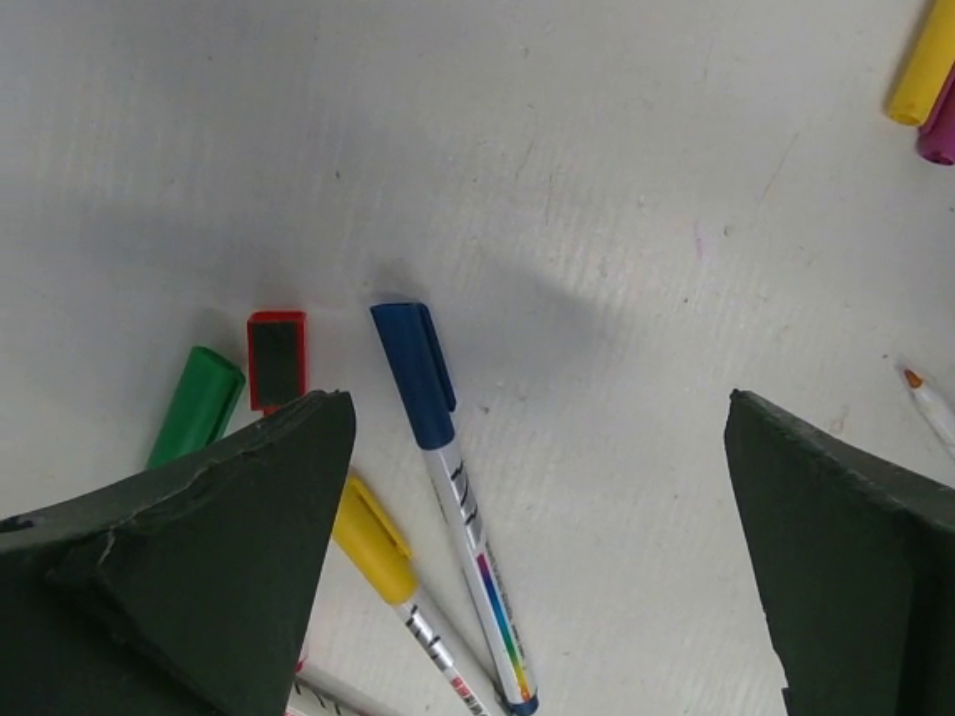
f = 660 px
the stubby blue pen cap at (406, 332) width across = 0.014 meters.
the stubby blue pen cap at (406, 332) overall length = 0.040 meters.
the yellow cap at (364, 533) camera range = 0.178 meters.
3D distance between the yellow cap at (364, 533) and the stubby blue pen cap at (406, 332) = 0.058 meters.
